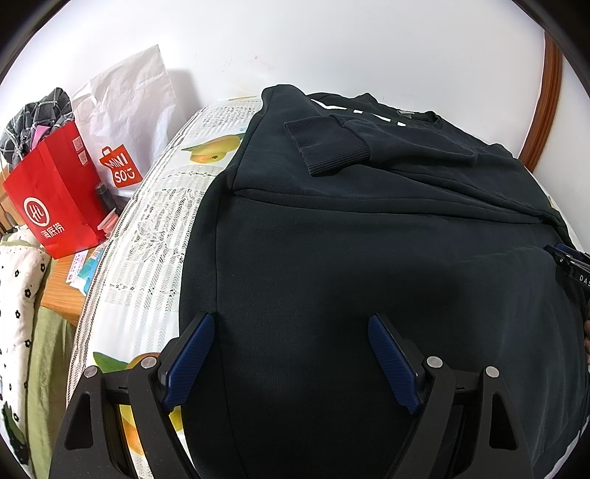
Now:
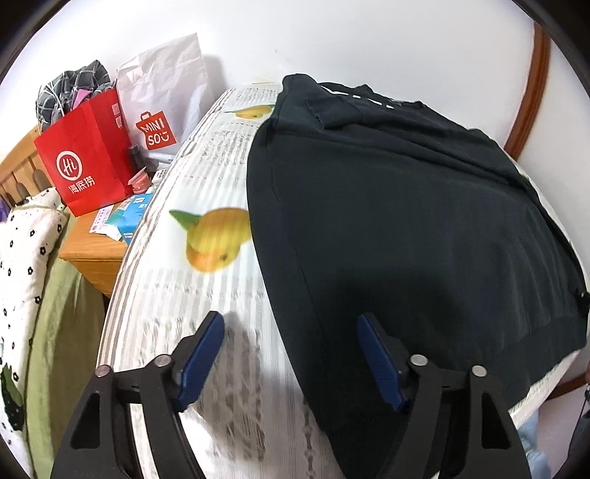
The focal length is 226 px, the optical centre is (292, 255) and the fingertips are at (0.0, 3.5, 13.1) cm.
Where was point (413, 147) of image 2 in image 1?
[440, 196]
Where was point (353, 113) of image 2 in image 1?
[355, 145]
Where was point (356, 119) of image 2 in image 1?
[359, 157]
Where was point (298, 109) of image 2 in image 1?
[275, 141]
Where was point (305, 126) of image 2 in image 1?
[279, 178]
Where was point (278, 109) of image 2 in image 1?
[244, 146]
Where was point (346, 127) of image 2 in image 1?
[343, 170]
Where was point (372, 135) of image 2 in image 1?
[383, 182]
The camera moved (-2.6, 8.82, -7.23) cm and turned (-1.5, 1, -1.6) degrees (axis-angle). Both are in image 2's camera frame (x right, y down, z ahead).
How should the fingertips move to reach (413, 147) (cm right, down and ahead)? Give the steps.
In image 1: (440, 196)
Lens distortion: too large to triangulate
Depth ≈ 23.7 cm
Right of the camera ≈ 15.5 cm
Down from the camera ≈ -13.9 cm
From the fingertips = (right, down, depth) - fingertips = (15.5, -13.9, 23.7) - (0.0, 3.5, 13.1) = (15.5, -17.4, 10.6) cm
Would closing now pinch that exact spot? no
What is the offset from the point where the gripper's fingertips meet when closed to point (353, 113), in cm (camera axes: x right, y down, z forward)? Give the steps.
In image 1: (355, 145)
Lens distortion: too large to triangulate
Depth ≈ 24.8 cm
Right of the camera ≈ 8.0 cm
Down from the camera ≈ -18.7 cm
From the fingertips = (right, down, depth) - fingertips = (8.0, -18.7, 24.8) - (0.0, 3.5, 13.1) = (8.0, -22.2, 11.7) cm
Would closing now pinch that exact spot? no
